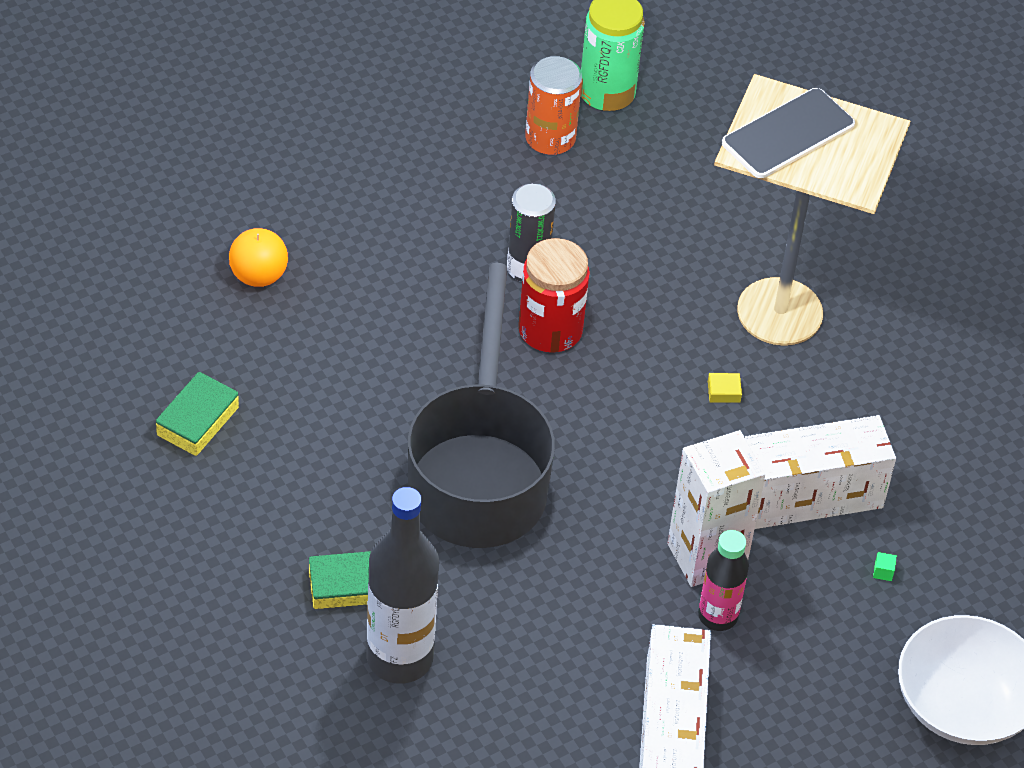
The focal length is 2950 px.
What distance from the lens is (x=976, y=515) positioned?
137.69 inches

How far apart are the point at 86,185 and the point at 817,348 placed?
946 millimetres

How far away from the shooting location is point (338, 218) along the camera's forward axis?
3733mm

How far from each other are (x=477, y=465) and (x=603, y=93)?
0.607 m

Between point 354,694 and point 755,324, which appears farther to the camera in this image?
point 755,324

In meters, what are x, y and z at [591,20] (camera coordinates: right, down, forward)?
(0.102, -0.465, 3.769)

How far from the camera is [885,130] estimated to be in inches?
135.57

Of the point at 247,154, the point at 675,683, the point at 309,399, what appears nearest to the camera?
the point at 675,683

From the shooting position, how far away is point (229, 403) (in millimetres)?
3505

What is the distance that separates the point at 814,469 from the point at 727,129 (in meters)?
0.637

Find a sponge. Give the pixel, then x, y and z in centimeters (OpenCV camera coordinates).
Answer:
(197, 413), at (-37.2, 3.5, 349.2)

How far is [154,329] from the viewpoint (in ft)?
11.828

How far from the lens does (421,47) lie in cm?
392.7

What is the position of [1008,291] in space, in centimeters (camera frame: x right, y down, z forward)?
(62.6, -11.7, 371.7)

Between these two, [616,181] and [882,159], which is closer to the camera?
[882,159]

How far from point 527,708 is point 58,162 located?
99.6cm

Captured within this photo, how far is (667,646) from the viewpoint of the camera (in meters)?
3.275

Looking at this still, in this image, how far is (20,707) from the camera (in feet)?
10.708

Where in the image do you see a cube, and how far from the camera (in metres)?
(884, 566), 3.418 metres
